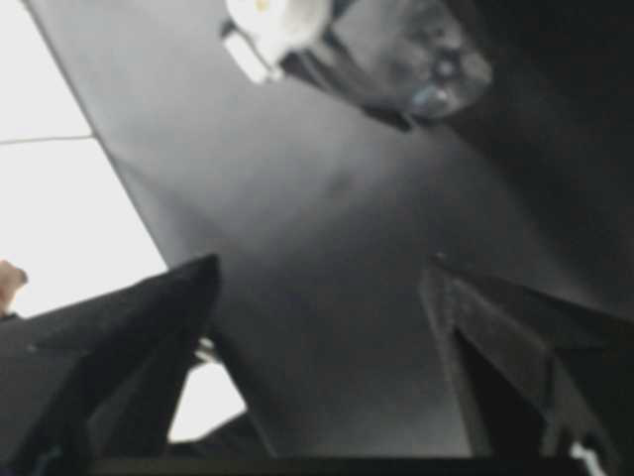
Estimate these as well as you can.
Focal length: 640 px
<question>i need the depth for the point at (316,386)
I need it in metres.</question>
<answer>0.480 metres</answer>
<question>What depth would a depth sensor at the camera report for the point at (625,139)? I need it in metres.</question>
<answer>0.344 metres</answer>
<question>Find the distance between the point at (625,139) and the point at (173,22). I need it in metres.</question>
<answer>0.362 metres</answer>
